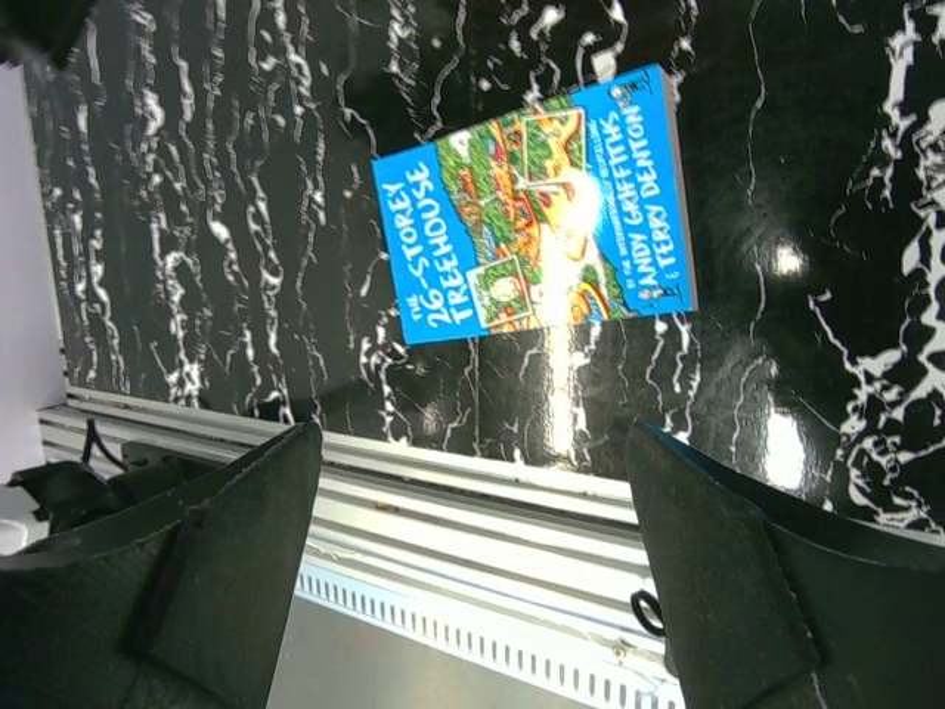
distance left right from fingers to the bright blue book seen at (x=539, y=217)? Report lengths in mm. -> right: 39
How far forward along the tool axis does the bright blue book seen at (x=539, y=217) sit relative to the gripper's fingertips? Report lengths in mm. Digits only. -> 208
